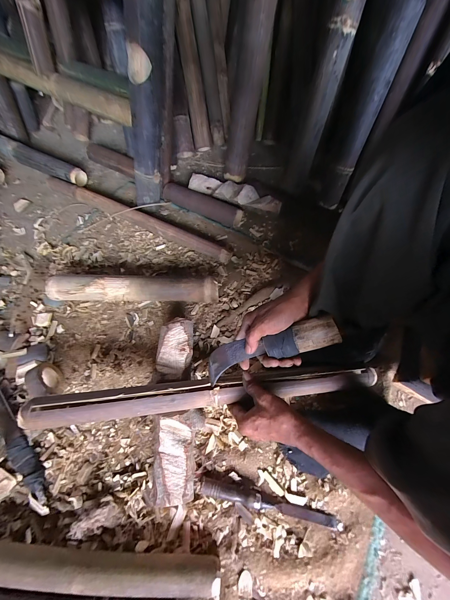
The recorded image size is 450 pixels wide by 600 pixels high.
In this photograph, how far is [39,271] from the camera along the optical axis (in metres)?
0.627

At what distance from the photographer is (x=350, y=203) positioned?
0.229 metres

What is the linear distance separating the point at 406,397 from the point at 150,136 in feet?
2.755

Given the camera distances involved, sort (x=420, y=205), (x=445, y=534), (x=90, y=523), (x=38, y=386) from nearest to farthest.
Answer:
1. (x=445, y=534)
2. (x=420, y=205)
3. (x=90, y=523)
4. (x=38, y=386)

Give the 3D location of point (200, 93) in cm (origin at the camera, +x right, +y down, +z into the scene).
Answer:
(-7.6, -64.2, 72.8)

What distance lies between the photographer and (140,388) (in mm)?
437

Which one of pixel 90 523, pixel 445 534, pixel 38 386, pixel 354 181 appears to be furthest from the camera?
pixel 354 181

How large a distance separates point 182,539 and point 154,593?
6.8cm

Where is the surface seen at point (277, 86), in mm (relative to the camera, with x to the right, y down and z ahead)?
(175, -707, 777)

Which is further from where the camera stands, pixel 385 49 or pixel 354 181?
pixel 354 181

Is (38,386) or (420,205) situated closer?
(420,205)

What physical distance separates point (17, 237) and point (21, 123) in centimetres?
47.4

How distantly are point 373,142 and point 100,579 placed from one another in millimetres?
1027

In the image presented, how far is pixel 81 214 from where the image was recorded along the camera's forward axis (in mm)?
736

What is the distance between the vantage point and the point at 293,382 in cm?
45.6

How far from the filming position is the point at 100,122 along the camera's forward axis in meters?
0.891

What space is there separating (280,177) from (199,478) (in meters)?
0.807

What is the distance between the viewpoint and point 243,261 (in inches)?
25.19

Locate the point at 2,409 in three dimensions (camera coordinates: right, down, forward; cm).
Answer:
(-44.2, 21.7, 46.6)

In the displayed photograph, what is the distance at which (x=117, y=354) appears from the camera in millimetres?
542

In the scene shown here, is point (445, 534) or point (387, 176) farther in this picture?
point (387, 176)

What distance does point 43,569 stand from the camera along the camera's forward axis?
355 millimetres

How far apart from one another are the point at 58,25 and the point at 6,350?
0.822 m
